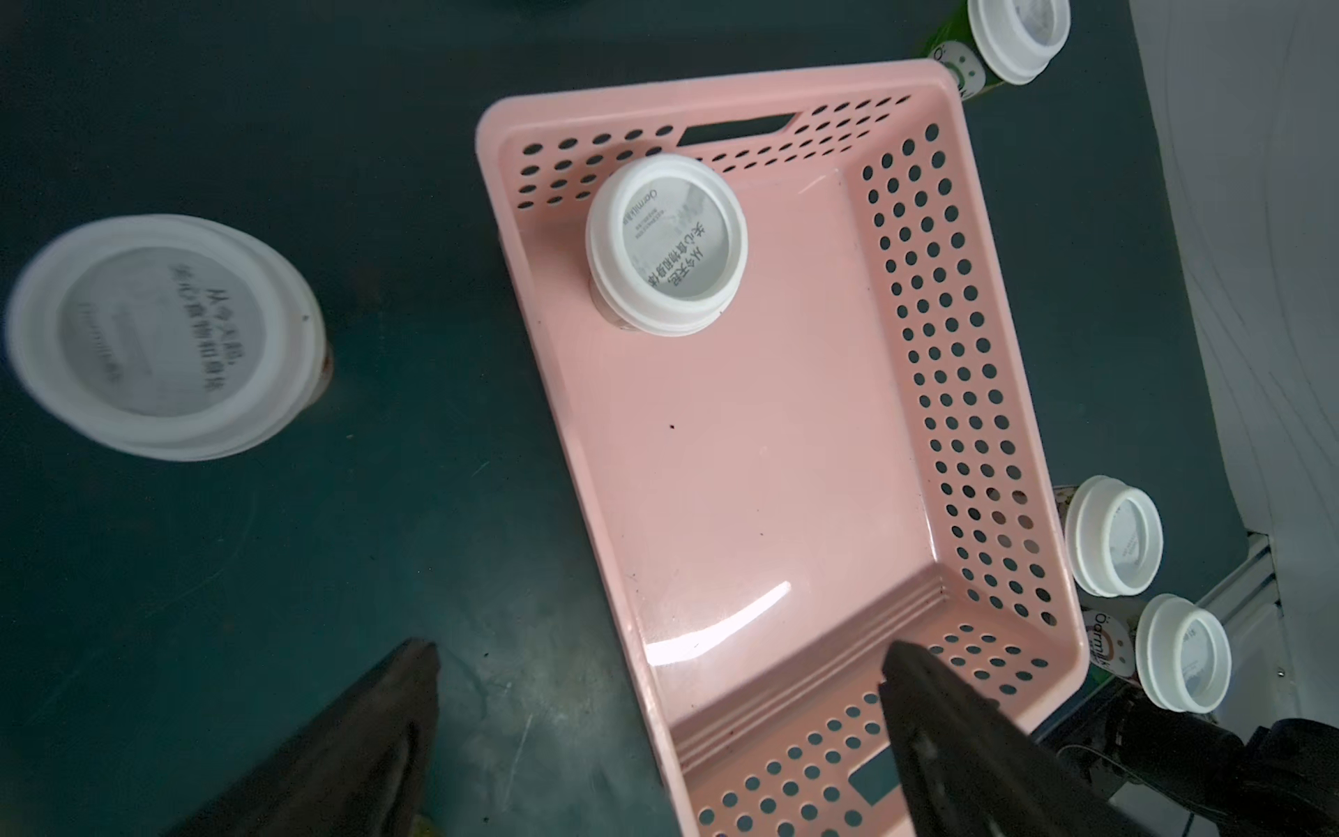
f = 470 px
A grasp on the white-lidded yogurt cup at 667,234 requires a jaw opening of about 68 millimetres.
